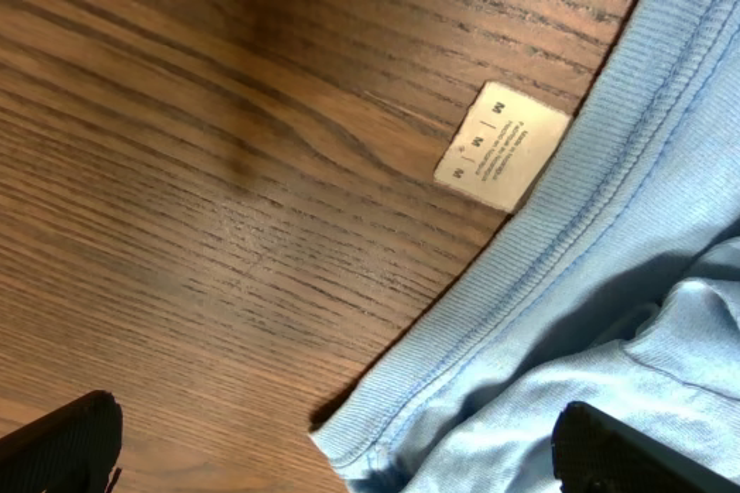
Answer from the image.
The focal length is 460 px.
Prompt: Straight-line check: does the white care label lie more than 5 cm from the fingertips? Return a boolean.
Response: true

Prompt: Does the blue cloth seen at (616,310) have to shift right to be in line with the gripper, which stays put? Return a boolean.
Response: false

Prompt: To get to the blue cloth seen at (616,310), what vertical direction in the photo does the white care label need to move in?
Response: down

